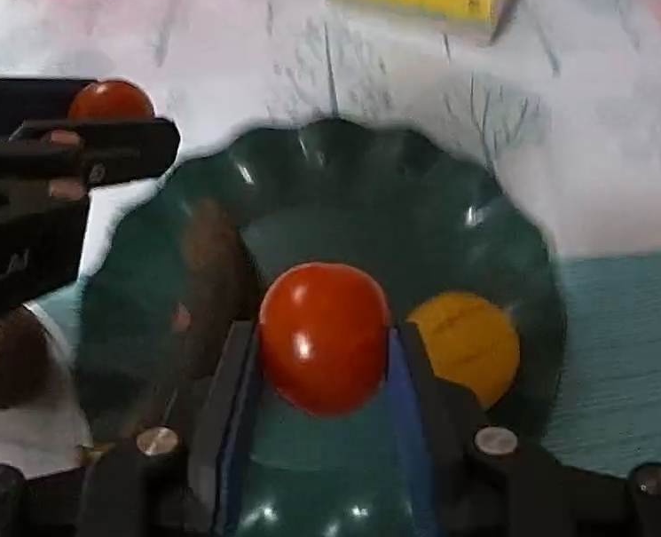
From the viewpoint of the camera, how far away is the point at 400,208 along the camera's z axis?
0.939 ft

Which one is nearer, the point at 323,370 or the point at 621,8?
the point at 323,370

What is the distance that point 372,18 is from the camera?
37.2 cm

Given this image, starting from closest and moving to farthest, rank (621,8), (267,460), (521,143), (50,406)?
(267,460), (50,406), (521,143), (621,8)

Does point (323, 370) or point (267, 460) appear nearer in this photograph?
point (323, 370)

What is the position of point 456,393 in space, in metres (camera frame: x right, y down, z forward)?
(0.024, 0.024, 0.100)

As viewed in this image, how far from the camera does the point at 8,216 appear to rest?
0.247 feet

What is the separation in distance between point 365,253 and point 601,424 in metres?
0.149

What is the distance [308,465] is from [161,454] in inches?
6.58

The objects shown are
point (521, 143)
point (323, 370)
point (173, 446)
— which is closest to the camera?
point (173, 446)

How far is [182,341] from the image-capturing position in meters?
0.232

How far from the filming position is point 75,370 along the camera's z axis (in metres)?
0.244

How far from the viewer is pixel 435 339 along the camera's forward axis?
0.207 m

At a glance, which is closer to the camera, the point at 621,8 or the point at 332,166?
the point at 332,166

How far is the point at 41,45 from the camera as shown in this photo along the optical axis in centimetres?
41.6

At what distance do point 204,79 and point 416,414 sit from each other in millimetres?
334

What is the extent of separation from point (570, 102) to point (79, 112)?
11.76 inches

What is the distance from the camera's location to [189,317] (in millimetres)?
238

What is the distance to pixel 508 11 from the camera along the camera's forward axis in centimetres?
36.6

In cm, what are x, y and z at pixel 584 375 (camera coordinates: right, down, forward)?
(12.4, 5.5, 24.3)

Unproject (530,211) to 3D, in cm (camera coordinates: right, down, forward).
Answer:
(11.1, -3.0, 28.7)

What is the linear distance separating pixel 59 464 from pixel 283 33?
0.329 meters

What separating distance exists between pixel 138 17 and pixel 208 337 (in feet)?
1.064
